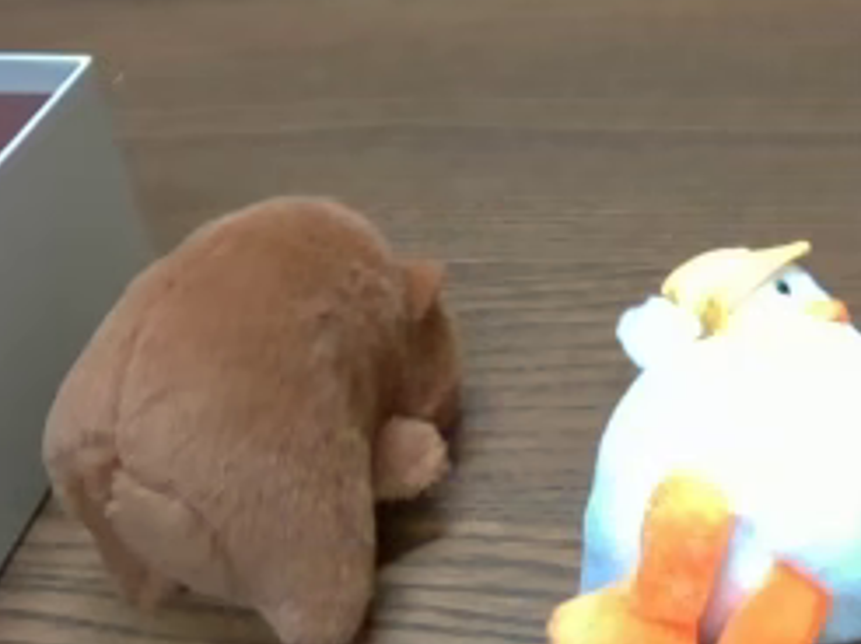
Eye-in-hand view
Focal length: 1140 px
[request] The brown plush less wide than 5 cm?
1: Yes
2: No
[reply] 2
